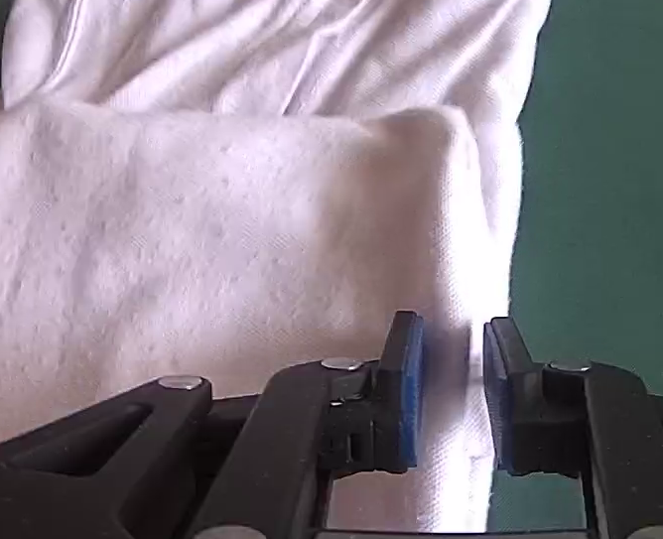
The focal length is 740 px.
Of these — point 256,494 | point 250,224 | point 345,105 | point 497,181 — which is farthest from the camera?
point 345,105

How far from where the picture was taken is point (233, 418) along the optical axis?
0.089 metres

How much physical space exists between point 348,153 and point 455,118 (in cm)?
2.6

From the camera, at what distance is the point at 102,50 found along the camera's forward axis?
296mm

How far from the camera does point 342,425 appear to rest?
9.4cm

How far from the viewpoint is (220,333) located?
0.545ft

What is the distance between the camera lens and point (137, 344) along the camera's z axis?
169mm

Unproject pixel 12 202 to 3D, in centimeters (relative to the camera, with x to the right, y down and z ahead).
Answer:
(-9.1, -1.6, 19.5)

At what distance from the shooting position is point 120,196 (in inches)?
7.33

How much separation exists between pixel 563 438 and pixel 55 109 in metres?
0.170

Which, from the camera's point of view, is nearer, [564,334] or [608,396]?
[608,396]

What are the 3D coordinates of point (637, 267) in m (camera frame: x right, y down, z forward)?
(0.083, 0.001, 0.190)

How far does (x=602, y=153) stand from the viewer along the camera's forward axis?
0.213 meters

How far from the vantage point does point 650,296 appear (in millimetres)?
184

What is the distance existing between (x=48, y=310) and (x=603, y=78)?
0.187 metres

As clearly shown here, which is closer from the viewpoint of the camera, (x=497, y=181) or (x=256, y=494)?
(x=256, y=494)

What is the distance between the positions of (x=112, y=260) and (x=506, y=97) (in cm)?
12.5

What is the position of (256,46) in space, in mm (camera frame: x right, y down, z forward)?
(-28, -79, 257)

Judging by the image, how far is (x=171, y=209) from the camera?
181mm

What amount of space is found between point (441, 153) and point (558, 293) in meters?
0.060

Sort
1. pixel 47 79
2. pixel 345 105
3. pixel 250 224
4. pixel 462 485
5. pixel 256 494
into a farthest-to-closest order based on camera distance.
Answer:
pixel 47 79, pixel 345 105, pixel 250 224, pixel 462 485, pixel 256 494

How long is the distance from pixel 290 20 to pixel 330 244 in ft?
0.409
